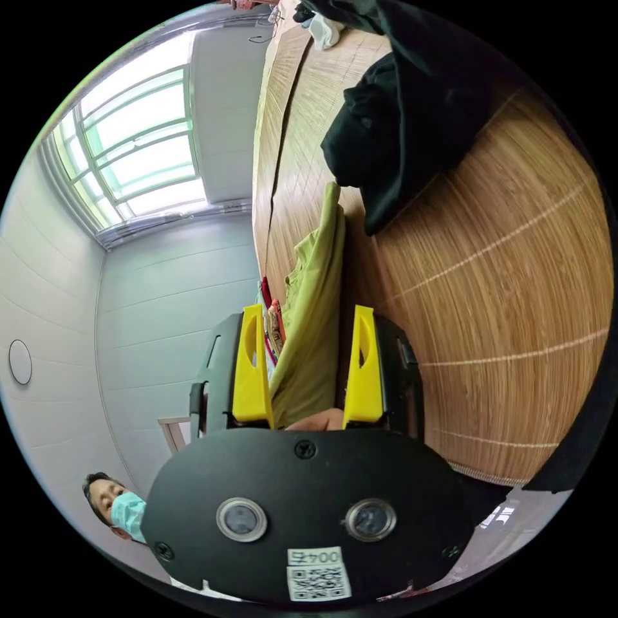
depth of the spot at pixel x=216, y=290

about 185.9cm

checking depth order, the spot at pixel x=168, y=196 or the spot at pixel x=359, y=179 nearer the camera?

the spot at pixel x=359, y=179

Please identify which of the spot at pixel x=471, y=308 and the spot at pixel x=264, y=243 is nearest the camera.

the spot at pixel x=471, y=308

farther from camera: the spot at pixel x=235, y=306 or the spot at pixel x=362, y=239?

the spot at pixel x=235, y=306

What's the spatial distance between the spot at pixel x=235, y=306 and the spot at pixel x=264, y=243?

about 115.2cm

